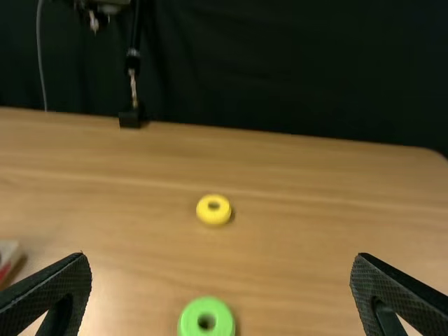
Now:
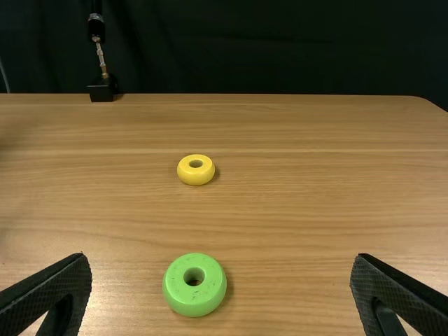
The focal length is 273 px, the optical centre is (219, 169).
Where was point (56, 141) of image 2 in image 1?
[86, 166]
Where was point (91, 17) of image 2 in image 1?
[130, 53]
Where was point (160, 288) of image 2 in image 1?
[175, 328]
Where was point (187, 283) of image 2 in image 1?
[199, 327]
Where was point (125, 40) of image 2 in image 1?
[156, 72]
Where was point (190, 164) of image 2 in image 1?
[209, 204]
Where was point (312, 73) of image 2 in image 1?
[330, 117]
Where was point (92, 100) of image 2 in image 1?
[121, 125]
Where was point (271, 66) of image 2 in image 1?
[291, 106]
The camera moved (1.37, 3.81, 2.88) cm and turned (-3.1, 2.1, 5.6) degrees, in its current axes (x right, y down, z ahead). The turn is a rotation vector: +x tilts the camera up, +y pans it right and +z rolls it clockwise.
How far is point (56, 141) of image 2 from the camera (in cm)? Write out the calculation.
Same point in image 1: (86, 166)
Lens distortion: small
Corrected for the turn = (86, 166) rotated by (3.1, -2.1, -5.6) degrees = (73, 165)
Parallax in y = 165 - 141 = 24 px
Pixels from centre = 165 - 169 = -4 px
Depth = (focal length * move down - pixels from centre * move ahead) / parallax = (273 * 3.81 - (-4) * 2.88) / 24 = (1040.13 - (-11.52)) / 24 = 1051.65 / 24 = 43.8 cm
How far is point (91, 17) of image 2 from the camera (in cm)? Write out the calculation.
Same point in image 1: (130, 53)
Lens distortion: small
Corrected for the turn = (130, 53) rotated by (3.1, -2.1, -5.6) degrees = (104, 44)
Parallax in y = 44 - 17 = 27 px
Pixels from centre = 44 - 169 = -125 px
Depth = (focal length * move down - pixels from centre * move ahead) / parallax = (273 * 3.81 - (-125) * 2.88) / 27 = (1040.13 - (-360)) / 27 = 1400.13 / 27 = 51.9 cm
